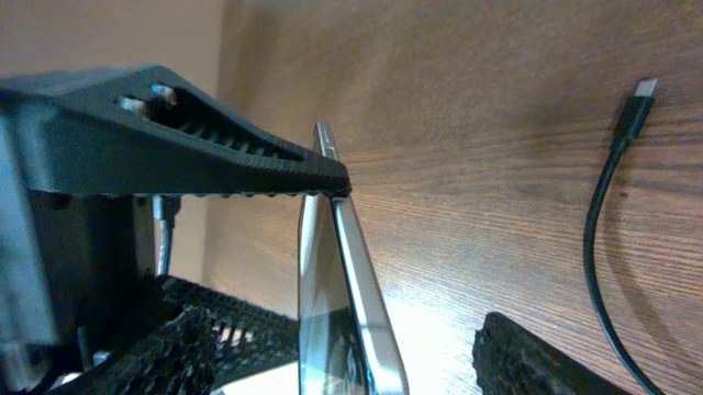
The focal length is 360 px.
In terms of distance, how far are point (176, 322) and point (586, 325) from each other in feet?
0.610

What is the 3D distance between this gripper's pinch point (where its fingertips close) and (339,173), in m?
0.045

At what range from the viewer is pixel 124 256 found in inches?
5.35

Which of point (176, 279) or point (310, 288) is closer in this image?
point (310, 288)

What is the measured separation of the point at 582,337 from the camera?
0.175m

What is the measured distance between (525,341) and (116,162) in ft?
0.324

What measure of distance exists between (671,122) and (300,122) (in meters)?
0.357

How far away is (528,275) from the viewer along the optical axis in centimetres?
19.9

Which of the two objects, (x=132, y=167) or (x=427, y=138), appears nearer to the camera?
(x=132, y=167)

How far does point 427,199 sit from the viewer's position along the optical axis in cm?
26.4

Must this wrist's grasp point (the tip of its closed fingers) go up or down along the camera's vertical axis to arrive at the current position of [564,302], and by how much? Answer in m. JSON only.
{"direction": "down", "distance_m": 0.020}

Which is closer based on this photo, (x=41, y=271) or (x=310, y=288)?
(x=41, y=271)

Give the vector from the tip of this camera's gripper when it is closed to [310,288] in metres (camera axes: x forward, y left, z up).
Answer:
(0.035, 0.014, 0.001)

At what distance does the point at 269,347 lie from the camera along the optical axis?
0.140m

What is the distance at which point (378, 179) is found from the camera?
12.32 inches

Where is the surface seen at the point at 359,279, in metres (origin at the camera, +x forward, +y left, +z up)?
(0.079, -0.003, -0.018)

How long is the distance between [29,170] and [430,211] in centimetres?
22.7

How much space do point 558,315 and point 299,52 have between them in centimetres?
41.0

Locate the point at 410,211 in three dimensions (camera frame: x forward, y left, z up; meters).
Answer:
(0.279, -0.048, -0.012)

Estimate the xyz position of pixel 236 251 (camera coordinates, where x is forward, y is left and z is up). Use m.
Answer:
(0.608, 0.191, -0.095)

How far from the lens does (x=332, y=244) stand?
99 mm

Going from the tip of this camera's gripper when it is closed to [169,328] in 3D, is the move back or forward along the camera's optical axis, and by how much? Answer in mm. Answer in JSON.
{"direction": "back", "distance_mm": 17}

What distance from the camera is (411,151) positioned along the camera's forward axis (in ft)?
0.925

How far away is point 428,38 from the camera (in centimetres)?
27.5

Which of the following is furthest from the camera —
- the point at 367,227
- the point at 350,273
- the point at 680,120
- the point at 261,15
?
the point at 261,15

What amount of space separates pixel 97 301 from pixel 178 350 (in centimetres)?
6.4

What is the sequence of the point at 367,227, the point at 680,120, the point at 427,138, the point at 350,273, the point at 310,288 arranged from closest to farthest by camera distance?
the point at 350,273 → the point at 310,288 → the point at 680,120 → the point at 427,138 → the point at 367,227
